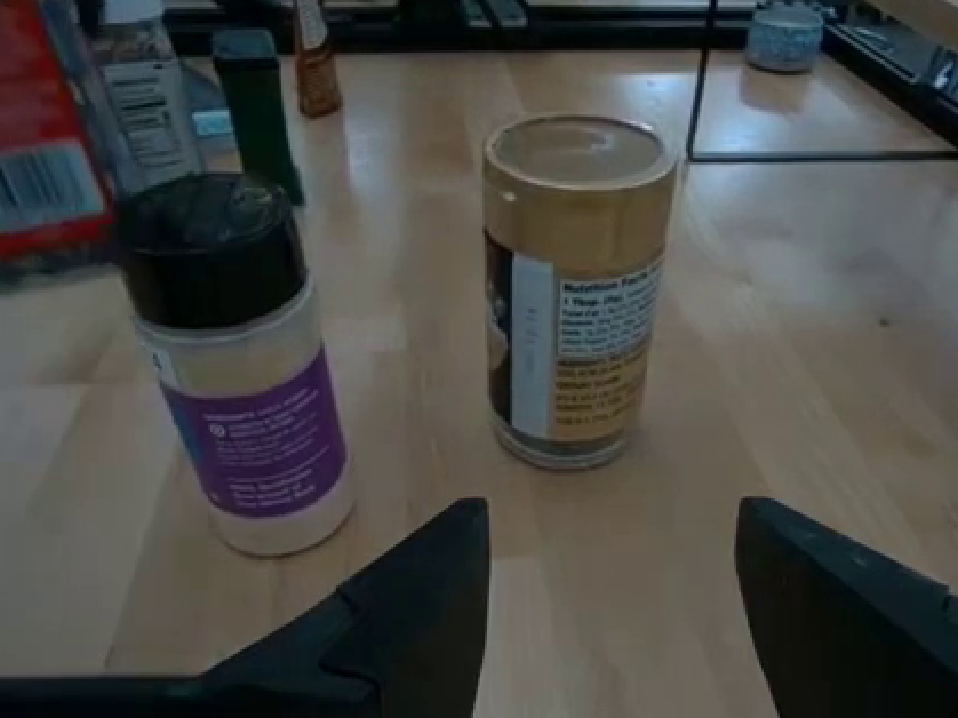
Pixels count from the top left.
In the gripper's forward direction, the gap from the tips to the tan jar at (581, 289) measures 12.6 cm.
